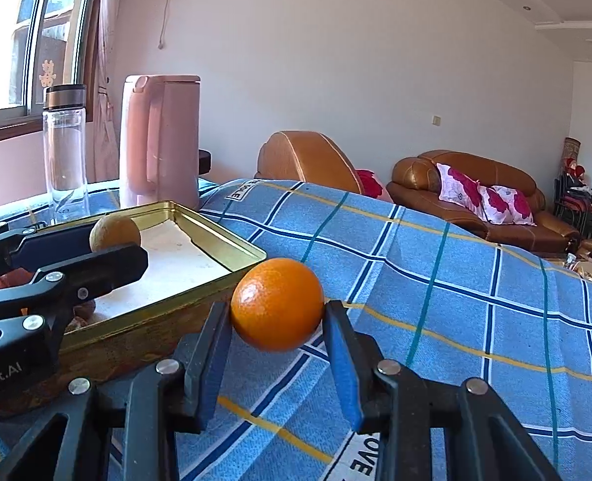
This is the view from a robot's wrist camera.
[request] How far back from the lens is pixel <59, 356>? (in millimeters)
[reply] About 134 mm from the camera.
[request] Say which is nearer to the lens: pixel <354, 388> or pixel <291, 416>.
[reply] It's pixel <354, 388>.
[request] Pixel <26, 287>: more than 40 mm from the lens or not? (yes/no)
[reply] Yes
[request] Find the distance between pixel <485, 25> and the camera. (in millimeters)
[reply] Its depth is about 2138 mm.
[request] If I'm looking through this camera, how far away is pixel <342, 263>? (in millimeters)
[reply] Estimated at 344 mm.
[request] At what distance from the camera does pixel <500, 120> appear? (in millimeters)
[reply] About 2578 mm.
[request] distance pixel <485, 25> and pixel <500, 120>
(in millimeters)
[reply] It's about 1080 mm.
